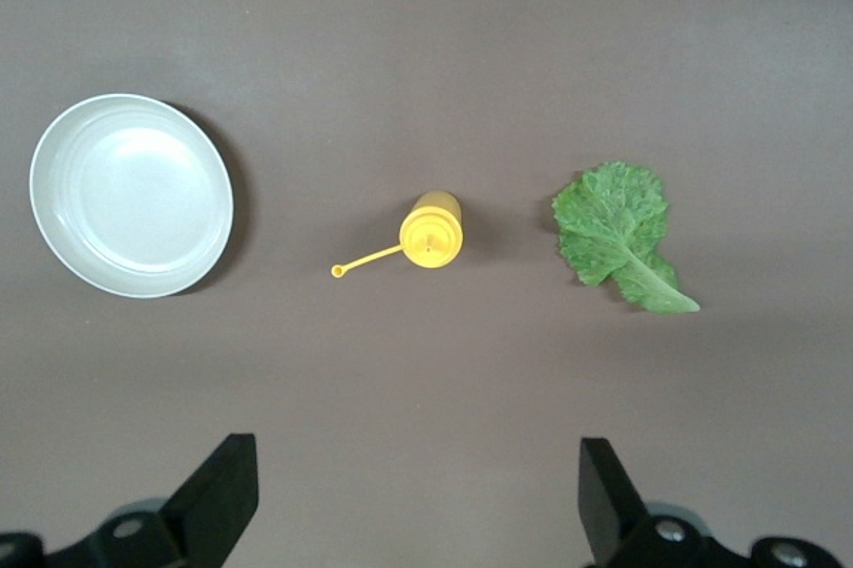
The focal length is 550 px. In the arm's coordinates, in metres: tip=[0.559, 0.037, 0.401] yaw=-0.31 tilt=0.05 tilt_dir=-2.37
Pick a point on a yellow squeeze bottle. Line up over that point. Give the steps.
Yellow squeeze bottle: at (432, 227)
Where the gripper would land: (454, 245)
Offset right in the image ≈ -0.012 m
Offset up in the image ≈ 0.038 m
Image right, in the arm's axes = (cos(yaw), sin(yaw)) = (cos(-0.31), sin(-0.31)) = (0.952, -0.305)
Image up, in the arm's axes = (-sin(yaw), cos(yaw)) = (0.305, 0.952)
Move = offset right × image right + offset up × image up = -0.012 × (0.952, -0.305) + 0.038 × (0.305, 0.952) = (0.000, 0.040) m
New position = tip + move = (0.559, 0.037) + (0.000, 0.040) = (0.559, 0.077) m
Length of the move = √(0.000² + 0.040²) = 0.040 m
Already lined up (within 0.02 m)? 0.040 ≥ 0.02, so no
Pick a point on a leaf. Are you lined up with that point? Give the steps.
Leaf: at (613, 211)
Where the gripper would land: (454, 245)
Offset right in the image ≈ 0.155 m
Offset up in the image ≈ 0.036 m
Image right, in the arm's axes = (cos(yaw), sin(yaw)) = (cos(-0.31), sin(-0.31)) = (0.952, -0.305)
Image up, in the arm's axes = (-sin(yaw), cos(yaw)) = (0.305, 0.952)
Move = offset right × image right + offset up × image up = 0.155 × (0.952, -0.305) + 0.036 × (0.305, 0.952) = (0.159, -0.013) m
New position = tip + move = (0.559, 0.037) + (0.159, -0.013) = (0.718, 0.024) m
Length of the move = √(0.159² + (-0.013)²) = 0.160 m
Lined up (within 0.02 m)? 0.160 ≥ 0.02, so no
